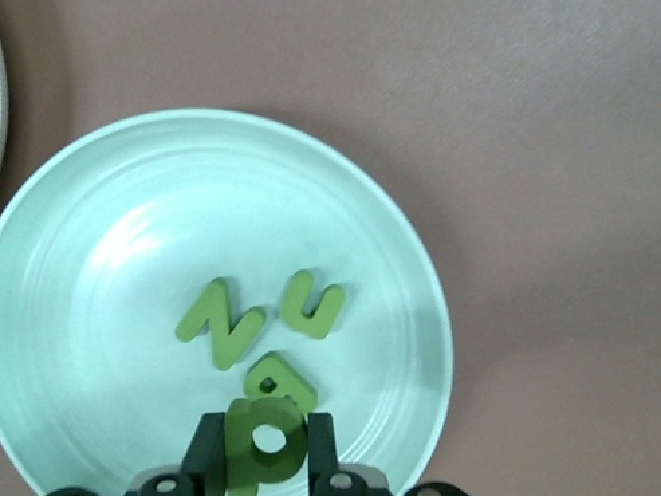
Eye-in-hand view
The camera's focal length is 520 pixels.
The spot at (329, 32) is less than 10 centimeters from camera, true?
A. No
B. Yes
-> A.
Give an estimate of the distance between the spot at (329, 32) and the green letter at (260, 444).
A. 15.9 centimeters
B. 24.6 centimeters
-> A.
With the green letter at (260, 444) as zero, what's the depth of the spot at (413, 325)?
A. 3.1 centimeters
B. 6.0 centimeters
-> B.
